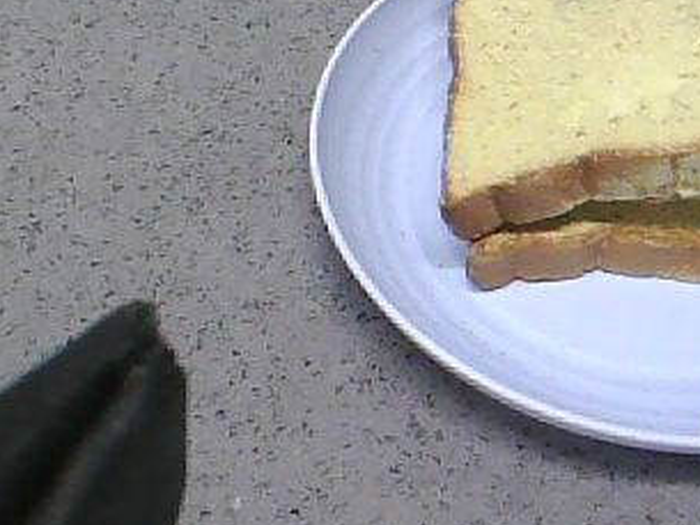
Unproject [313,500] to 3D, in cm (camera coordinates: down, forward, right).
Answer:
(6.4, 31.7, -0.9)

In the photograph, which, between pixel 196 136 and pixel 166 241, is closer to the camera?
pixel 166 241

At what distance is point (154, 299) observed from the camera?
359mm

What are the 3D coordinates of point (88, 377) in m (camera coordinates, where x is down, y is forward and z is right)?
(0.009, 0.097, -0.021)

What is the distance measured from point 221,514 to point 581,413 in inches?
3.99

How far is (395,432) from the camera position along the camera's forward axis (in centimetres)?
32.9

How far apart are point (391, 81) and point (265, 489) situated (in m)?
0.15

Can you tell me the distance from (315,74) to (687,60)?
0.15m

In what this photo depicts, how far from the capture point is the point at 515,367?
33.2 cm

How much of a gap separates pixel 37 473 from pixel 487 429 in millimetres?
251

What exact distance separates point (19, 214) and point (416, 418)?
0.488ft

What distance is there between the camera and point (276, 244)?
371mm

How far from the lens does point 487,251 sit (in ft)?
1.11

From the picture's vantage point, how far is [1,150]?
1.309ft

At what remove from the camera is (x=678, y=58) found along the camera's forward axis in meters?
0.33

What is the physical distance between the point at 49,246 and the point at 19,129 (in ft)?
0.18

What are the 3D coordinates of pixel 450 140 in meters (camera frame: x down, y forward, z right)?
(-0.037, 0.346, 0.031)

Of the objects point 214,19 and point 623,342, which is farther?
point 214,19

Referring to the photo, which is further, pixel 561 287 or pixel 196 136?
pixel 196 136

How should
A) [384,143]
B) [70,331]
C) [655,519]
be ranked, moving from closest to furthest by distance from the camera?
[655,519], [70,331], [384,143]

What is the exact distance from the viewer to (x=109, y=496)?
0.318 feet

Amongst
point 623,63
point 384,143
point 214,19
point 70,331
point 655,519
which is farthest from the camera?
point 214,19

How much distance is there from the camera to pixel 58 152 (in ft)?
1.30
